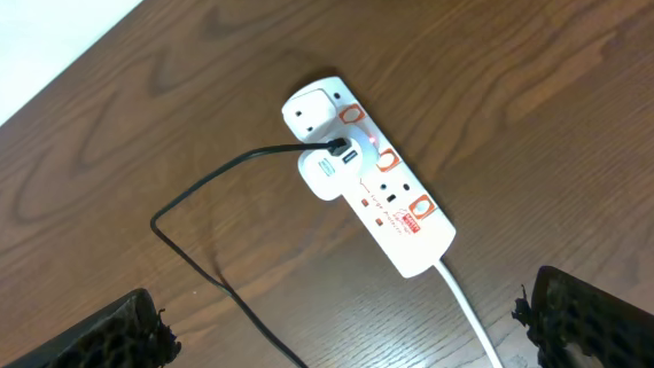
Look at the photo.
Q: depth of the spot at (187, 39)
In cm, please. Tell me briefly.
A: From where the picture was taken, the spot at (187, 39) is about 41.1 centimeters away.
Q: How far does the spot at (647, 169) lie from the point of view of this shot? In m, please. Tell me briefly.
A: The distance from the camera to the spot at (647, 169) is 0.328 meters.
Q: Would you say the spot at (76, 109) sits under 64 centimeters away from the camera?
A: yep
